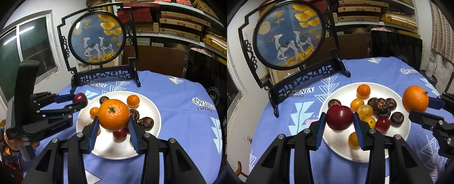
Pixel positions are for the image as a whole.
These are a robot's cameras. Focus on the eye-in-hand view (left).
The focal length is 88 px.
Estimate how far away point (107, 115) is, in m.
0.101
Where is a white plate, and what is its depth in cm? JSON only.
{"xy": [154, 113], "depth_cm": 24.8}
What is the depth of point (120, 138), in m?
0.198
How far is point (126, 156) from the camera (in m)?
0.154
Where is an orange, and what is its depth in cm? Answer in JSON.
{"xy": [113, 114], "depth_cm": 10.1}
